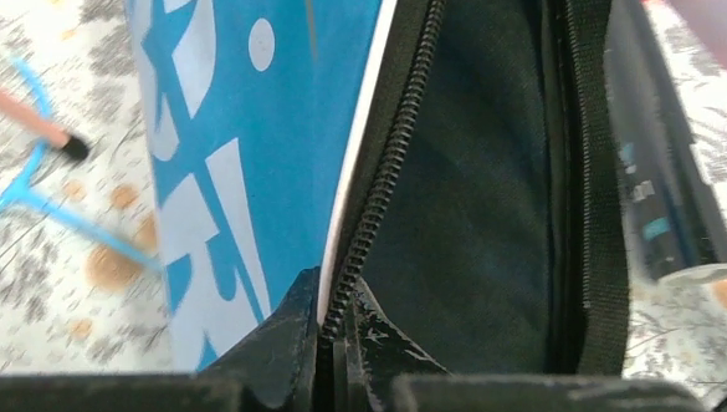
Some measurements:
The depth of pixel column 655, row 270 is 50.0 cm.
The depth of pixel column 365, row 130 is 10.8 cm.
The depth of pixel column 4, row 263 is 36.7 cm.
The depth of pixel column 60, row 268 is 37.6 cm.
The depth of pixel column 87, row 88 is 44.0 cm.
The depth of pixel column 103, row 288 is 37.8 cm.
